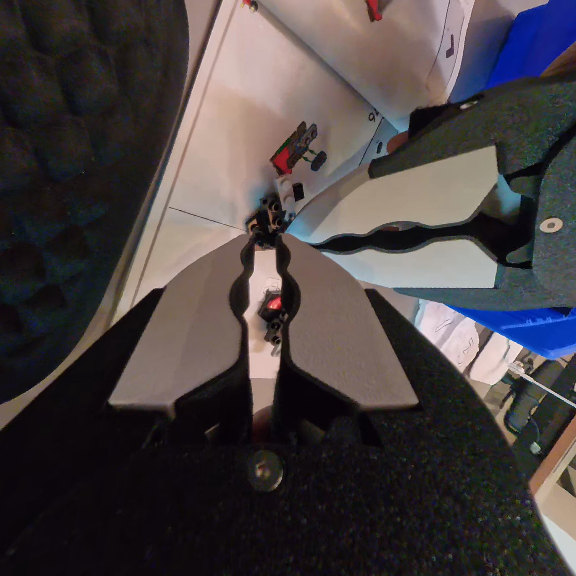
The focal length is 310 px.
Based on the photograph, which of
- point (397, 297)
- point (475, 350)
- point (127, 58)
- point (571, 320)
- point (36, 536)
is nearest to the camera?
point (36, 536)

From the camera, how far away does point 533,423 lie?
138.8 cm

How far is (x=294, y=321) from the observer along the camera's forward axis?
3.32 inches

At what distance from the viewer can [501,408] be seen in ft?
10.602

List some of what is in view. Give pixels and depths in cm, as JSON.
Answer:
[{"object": "open instruction booklet", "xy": [320, 23], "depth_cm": 11.8}]

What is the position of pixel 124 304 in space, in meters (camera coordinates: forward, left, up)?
(0.138, 0.076, -0.007)

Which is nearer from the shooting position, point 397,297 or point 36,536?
point 36,536

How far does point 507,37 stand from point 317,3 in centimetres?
17.7

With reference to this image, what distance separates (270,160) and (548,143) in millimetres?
104

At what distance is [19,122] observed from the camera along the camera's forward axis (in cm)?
7.9

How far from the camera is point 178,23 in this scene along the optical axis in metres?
0.091

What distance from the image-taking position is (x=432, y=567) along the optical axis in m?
0.046

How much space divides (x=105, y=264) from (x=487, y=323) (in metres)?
0.217

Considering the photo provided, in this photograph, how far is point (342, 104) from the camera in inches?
6.10

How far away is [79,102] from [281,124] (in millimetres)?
85

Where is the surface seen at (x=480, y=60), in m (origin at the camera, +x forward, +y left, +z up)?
(0.199, -0.127, 0.153)

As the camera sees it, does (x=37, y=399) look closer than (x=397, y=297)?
Yes

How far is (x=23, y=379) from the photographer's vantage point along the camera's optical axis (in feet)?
0.372
